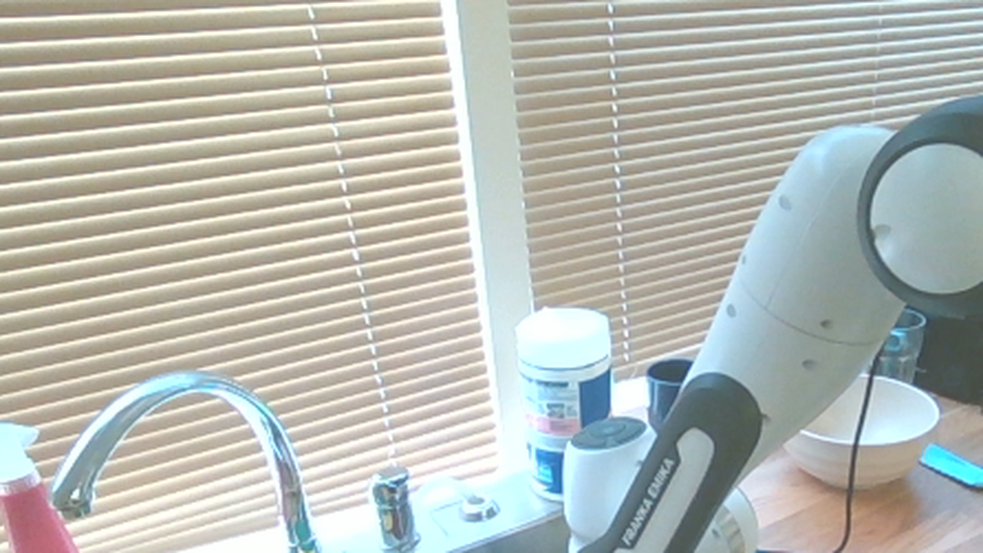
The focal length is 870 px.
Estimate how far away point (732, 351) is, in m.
0.565
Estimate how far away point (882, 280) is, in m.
0.516
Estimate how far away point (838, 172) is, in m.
0.499
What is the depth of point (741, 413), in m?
0.553
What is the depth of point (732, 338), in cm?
56.6
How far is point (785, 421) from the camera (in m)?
0.566
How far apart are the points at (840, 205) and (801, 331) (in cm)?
8.1
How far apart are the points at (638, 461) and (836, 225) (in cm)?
29.3
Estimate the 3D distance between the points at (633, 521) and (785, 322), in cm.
17.9
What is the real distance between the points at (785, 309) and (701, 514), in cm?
14.9
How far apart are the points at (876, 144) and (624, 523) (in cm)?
30.1
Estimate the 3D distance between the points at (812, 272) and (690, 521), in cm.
18.6
